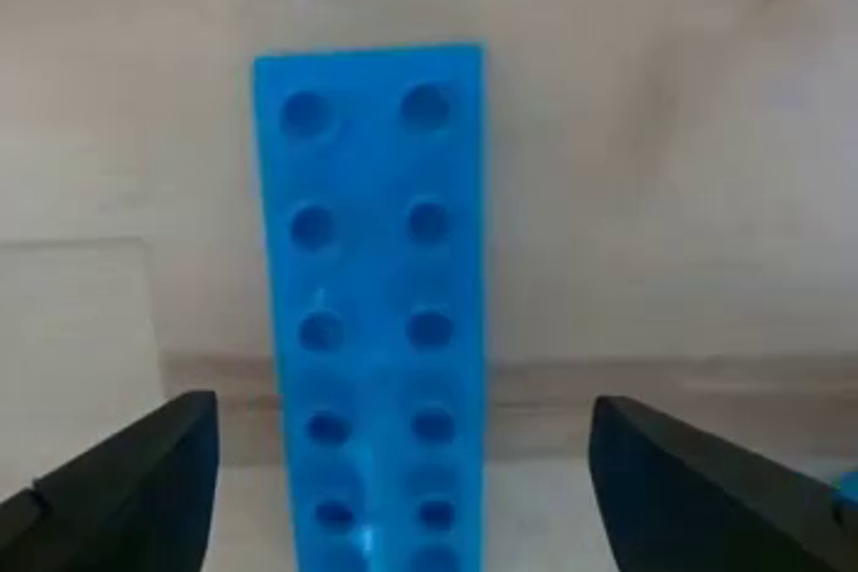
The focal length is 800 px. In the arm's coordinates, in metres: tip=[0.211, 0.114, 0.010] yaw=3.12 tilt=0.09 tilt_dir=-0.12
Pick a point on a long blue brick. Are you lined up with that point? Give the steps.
Long blue brick: at (370, 323)
Spot straight below the gripper: (412, 382)
Gap right in the image ~ -0.006 m
Gap up in the image ~ 0.009 m
Image right, in the arm's axes = (cos(yaw), sin(yaw)) = (cos(3.12), sin(3.12)) = (-1.000, 0.022)
Image up, in the arm's axes = (-sin(yaw), cos(yaw)) = (-0.022, -1.000)
Move = gap right * image right + gap up * image up = -0.006 * (-1.000, 0.022) + 0.009 * (-0.022, -1.000) = (0.006, -0.009) m
Target = tip + move = (0.211, 0.114) + (0.006, -0.009) = (0.217, 0.105) m
Distance to move = sqrt(0.006**2 + (-0.009)**2) = 0.011 m
Lined up (within 0.02 m)? 0.011 < 0.02, so yes
